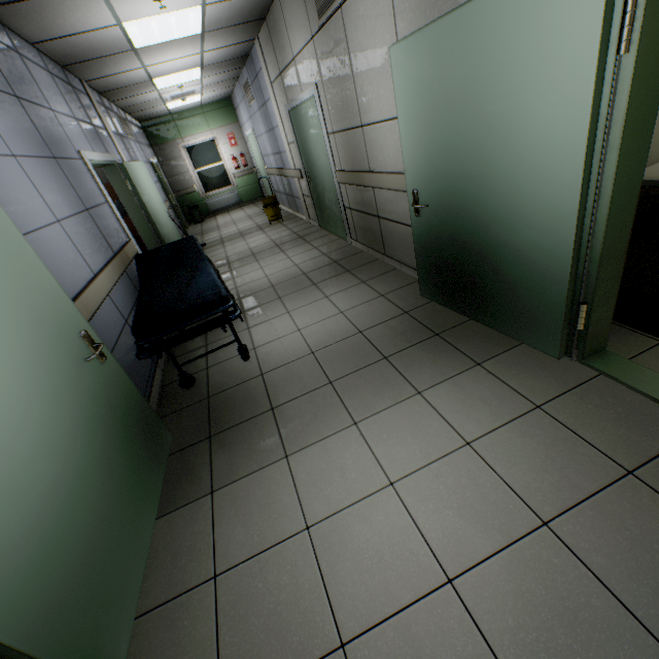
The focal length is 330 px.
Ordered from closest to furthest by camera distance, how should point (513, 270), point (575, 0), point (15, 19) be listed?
1. point (575, 0)
2. point (513, 270)
3. point (15, 19)

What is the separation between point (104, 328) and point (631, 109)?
353cm

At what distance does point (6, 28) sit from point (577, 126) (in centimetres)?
510

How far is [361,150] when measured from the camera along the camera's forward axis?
12.7 feet

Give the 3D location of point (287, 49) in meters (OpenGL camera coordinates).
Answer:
(-0.60, 4.03, -4.75)

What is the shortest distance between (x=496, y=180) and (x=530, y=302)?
815 millimetres

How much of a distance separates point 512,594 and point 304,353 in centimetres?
219

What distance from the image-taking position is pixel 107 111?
6344 mm

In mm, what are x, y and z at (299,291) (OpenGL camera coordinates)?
(-400, 495, -4340)

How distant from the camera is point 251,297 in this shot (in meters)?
4.62

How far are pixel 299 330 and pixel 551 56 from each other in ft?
8.88

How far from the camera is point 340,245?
5.52 metres

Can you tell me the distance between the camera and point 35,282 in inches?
66.9

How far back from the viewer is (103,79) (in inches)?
218

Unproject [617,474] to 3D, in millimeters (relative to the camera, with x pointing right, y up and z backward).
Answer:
(1365, -686, -1562)

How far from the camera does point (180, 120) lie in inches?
424

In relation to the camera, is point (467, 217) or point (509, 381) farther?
point (467, 217)

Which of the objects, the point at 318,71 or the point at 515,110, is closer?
the point at 515,110

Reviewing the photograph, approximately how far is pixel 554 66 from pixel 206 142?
40.6ft

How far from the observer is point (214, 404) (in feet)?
9.20

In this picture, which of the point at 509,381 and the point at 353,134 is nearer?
the point at 509,381

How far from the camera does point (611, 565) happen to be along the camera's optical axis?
1296 millimetres

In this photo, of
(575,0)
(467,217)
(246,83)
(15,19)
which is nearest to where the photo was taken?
(575,0)
